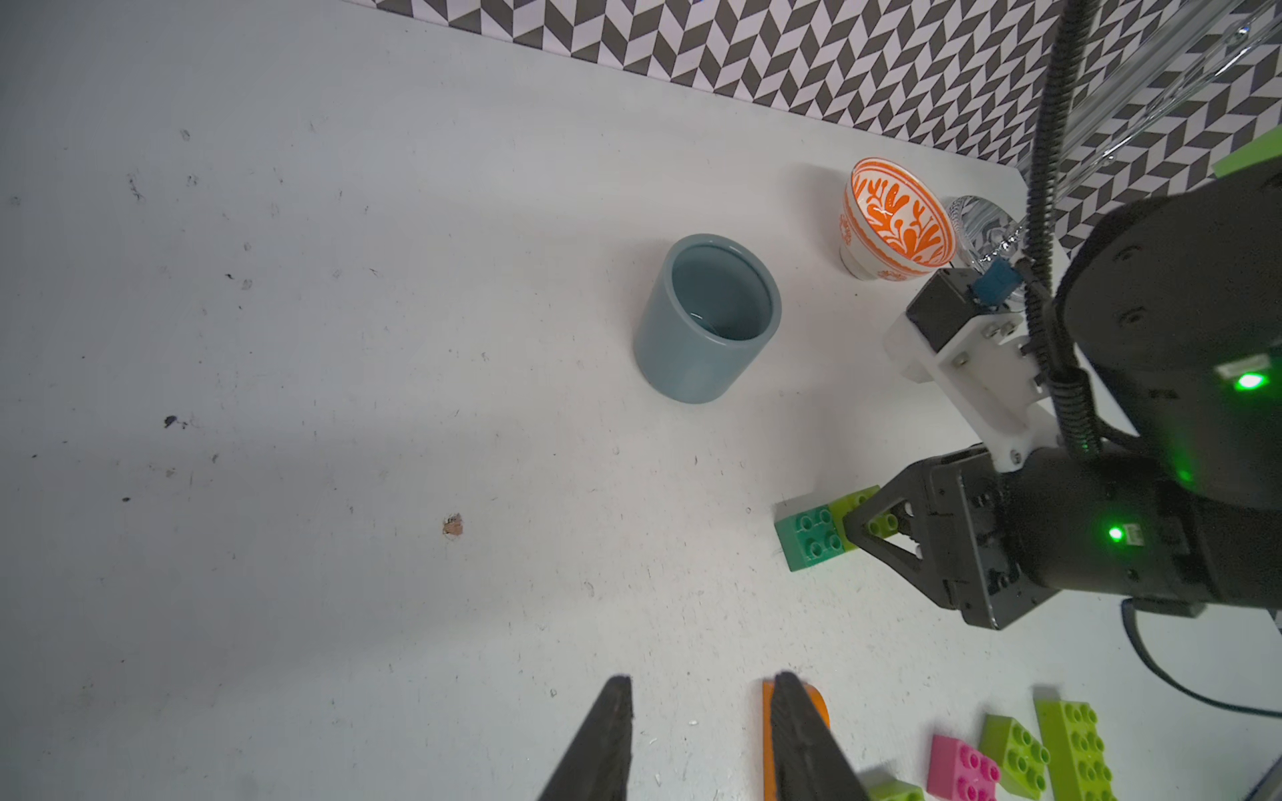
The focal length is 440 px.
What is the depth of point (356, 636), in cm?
20.5
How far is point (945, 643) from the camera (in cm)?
31.8
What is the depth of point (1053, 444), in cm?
20.1
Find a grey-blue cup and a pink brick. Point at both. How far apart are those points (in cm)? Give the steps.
Grey-blue cup: at (705, 343), depth ~ 25.4 cm
Pink brick: at (963, 771), depth ~ 26.8 cm
Offset across the image ~ 28.3 cm
Depth offset = 26.8 - 25.4 = 1.4 cm
Total distance = sqrt(offset across the image**2 + depth offset**2) = sqrt(28.3**2 + 1.4**2) = 28.3 cm
